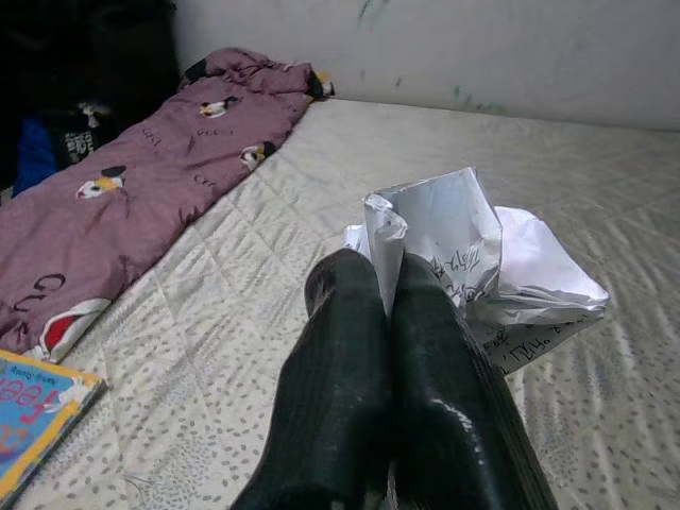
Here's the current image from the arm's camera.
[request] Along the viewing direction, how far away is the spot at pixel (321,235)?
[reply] 781 mm
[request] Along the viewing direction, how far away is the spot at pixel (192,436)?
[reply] 475 mm
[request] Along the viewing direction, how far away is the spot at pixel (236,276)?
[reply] 690 mm
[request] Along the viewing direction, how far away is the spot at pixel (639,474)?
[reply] 442 mm
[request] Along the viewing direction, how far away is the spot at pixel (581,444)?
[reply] 466 mm
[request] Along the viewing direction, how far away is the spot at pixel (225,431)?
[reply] 479 mm
